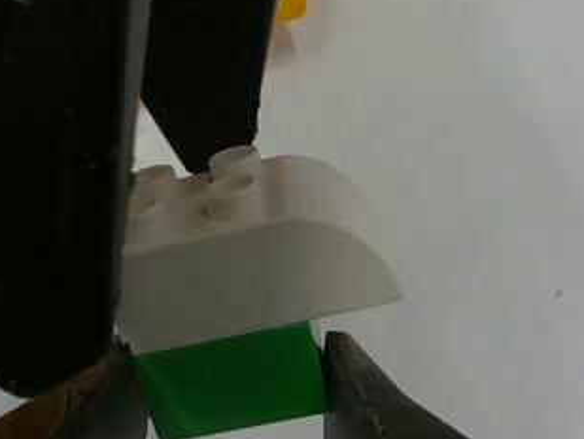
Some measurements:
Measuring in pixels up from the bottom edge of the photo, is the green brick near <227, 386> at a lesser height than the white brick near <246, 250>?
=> yes
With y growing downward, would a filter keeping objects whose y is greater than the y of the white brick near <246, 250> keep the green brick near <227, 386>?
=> yes
